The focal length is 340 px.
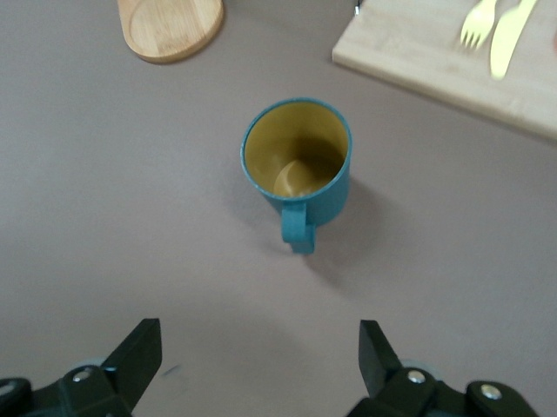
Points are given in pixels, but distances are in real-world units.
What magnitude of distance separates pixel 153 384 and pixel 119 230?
0.160 m

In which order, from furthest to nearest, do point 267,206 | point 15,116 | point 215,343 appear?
point 15,116 → point 267,206 → point 215,343

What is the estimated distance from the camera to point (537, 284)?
0.899 feet

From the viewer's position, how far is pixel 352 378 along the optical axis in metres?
0.279

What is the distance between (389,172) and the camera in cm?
32.6

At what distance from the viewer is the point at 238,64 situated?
401 millimetres

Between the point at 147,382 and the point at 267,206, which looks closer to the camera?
the point at 147,382

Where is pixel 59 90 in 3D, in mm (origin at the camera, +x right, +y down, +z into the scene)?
(-296, -162, 446)

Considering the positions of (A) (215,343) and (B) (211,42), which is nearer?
(A) (215,343)

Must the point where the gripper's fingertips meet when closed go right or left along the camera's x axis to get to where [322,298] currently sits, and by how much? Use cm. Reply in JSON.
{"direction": "right", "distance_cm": 4.7}

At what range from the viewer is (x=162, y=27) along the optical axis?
1.413ft

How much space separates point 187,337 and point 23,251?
0.741 feet

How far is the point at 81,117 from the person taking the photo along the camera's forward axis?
1.391 feet

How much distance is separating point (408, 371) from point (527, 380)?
0.222 metres

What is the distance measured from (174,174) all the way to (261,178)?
129mm

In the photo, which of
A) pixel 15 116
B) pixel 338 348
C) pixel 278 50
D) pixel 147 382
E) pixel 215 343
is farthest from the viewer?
pixel 15 116

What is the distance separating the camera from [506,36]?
324 mm

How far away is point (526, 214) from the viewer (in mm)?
292

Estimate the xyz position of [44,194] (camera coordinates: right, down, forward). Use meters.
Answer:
(-0.282, -0.022, 0.398)

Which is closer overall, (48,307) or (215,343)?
(215,343)

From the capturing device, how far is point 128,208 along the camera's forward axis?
37.0 centimetres

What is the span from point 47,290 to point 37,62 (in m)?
0.328

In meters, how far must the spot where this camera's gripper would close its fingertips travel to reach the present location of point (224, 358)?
0.161

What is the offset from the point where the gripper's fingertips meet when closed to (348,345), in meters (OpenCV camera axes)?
(0.068, 0.052, 0.123)

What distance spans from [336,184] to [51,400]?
193 mm

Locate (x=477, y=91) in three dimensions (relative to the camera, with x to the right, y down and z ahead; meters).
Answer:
(0.186, -0.115, 0.318)

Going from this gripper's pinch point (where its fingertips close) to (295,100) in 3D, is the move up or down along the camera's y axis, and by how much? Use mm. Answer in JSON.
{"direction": "up", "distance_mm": 148}
